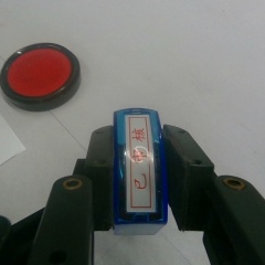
Tell me the distance from the viewpoint to the spot at <228, 206>. Use m.
0.064 m.
Which sits further from the lens, the spot at <229, 43> or the spot at <224, 213>?
The spot at <229, 43>.
How far do you reckon the spot at <148, 245> is from the spot at <229, 43>, in m?
0.206 m.
What's the z-distance of the spot at <148, 245> from the camera, in m?
0.152 m.
Work out how far the spot at <123, 58> is from the camera's viewpoint. Use m.
0.230 m.
